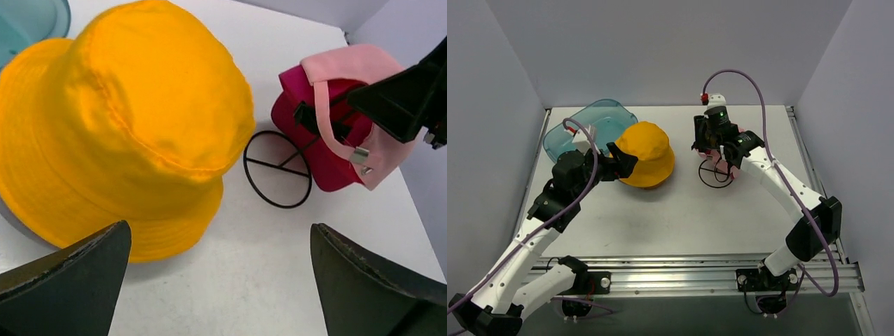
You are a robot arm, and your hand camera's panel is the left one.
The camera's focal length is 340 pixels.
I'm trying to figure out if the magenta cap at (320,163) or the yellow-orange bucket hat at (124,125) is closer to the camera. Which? the yellow-orange bucket hat
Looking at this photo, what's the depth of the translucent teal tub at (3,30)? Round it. 42 centimetres
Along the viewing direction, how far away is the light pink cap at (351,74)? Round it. 38 centimetres
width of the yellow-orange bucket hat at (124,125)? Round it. 22 centimetres
